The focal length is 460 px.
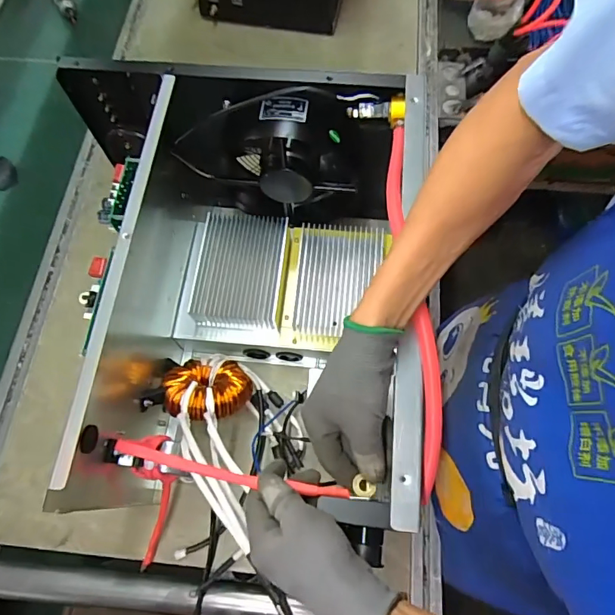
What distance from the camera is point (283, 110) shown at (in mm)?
586

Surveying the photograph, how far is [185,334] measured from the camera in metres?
0.677

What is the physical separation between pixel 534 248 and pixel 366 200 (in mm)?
1115

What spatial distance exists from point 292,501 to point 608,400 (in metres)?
0.246

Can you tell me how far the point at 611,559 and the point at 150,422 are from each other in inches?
22.37

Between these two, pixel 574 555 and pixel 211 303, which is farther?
pixel 211 303

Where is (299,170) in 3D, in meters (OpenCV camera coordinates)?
(-0.012, -0.197, 0.662)

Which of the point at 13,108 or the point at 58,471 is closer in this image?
the point at 58,471

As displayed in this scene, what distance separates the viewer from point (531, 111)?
334 mm

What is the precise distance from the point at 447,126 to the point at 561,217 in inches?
35.36

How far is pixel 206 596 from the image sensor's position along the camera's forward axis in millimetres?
629

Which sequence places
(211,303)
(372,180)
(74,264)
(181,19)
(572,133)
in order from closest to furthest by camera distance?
1. (572,133)
2. (211,303)
3. (372,180)
4. (74,264)
5. (181,19)

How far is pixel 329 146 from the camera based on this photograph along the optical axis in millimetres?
618

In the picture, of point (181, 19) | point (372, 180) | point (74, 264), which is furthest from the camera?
point (181, 19)

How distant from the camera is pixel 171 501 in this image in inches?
25.21

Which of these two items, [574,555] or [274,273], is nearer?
[574,555]

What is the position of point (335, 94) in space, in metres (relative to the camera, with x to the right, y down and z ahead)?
(0.033, -0.250, 0.541)

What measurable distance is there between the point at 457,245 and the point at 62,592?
696 mm

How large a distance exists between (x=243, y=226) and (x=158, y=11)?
0.664 meters

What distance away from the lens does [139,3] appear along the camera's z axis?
1042mm

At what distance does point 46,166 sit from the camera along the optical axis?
87.3 cm

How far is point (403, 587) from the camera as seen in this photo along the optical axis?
2.027ft

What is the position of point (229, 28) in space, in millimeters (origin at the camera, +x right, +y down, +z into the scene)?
(-165, -592, 978)
